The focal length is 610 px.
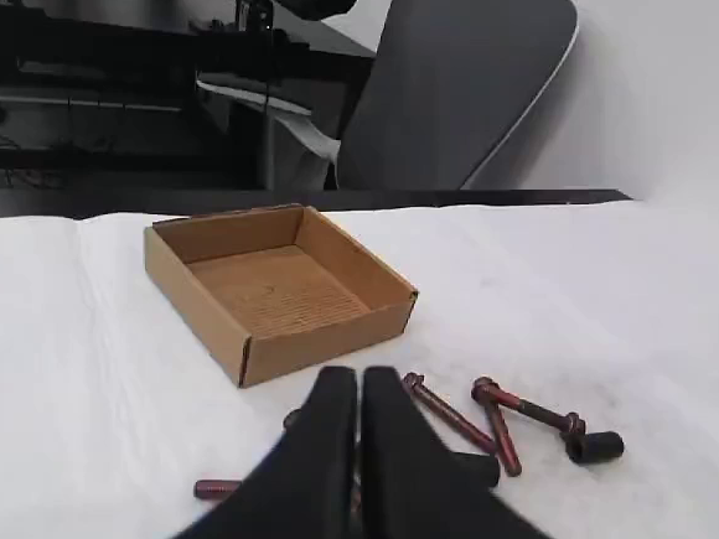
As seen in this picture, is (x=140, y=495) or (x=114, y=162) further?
(x=114, y=162)

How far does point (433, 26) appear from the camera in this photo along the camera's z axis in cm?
115.2

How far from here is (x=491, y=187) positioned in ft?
3.891

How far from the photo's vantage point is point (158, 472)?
318mm

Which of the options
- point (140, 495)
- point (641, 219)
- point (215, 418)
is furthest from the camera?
point (641, 219)

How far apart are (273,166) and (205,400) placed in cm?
183.1

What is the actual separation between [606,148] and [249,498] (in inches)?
39.75

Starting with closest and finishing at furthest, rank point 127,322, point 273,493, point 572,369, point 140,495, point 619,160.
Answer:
point 273,493 → point 140,495 → point 127,322 → point 572,369 → point 619,160

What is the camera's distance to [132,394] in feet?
1.180

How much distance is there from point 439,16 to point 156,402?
3.287 feet

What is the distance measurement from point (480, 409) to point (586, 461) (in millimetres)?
71

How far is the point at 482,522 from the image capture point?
0.228 ft

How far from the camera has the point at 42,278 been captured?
1.429ft

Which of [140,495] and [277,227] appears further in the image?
[277,227]

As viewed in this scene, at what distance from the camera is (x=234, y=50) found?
4.247ft

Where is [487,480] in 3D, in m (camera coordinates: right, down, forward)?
(0.072, 0.119, 0.354)

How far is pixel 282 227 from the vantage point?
1.767 ft

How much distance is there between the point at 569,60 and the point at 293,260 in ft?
2.315

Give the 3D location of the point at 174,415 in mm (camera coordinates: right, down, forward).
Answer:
(-106, 83, 353)

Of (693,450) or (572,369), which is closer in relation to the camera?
(693,450)

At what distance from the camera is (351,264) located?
510 mm

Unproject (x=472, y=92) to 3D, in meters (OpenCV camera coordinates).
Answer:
(0.194, -0.303, 1.041)

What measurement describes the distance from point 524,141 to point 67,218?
2.715 ft
